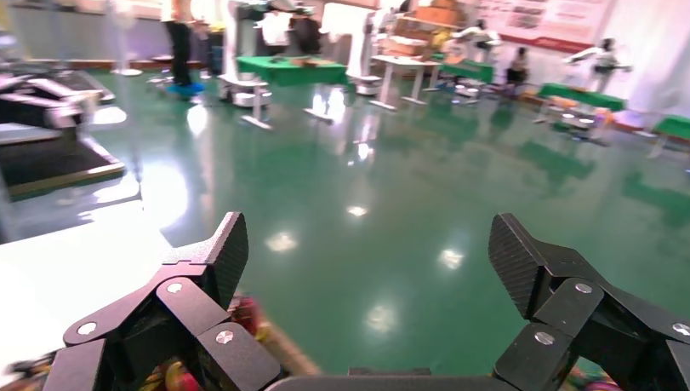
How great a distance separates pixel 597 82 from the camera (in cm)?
558.1

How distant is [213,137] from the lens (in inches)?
130.92

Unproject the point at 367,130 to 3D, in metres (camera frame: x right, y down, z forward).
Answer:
(0.235, -0.690, 3.976)

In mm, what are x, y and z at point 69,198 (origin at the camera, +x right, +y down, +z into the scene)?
(-1160, 11, 1542)

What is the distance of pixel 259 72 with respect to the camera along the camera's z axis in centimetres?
336.7

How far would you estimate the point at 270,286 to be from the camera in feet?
5.89

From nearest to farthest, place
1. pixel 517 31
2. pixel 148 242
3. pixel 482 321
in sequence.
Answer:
pixel 148 242 → pixel 482 321 → pixel 517 31

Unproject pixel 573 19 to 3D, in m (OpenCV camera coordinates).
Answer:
(3.437, -2.657, 5.584)

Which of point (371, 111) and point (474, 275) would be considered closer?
point (474, 275)

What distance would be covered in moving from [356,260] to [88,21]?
4.26 m

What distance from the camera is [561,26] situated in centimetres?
570.1

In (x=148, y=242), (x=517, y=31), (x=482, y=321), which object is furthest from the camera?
(x=517, y=31)

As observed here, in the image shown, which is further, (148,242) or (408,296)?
(408,296)

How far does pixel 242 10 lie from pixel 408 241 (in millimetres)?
3072

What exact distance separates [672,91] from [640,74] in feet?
1.52

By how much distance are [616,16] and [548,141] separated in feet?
7.39

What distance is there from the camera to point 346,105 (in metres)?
4.75

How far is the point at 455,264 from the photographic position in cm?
209.7

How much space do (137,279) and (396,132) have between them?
3.51 m

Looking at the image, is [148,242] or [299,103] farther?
[299,103]

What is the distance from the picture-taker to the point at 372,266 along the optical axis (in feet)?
6.59

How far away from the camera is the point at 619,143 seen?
5.27m

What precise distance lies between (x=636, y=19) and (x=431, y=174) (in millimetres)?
4455
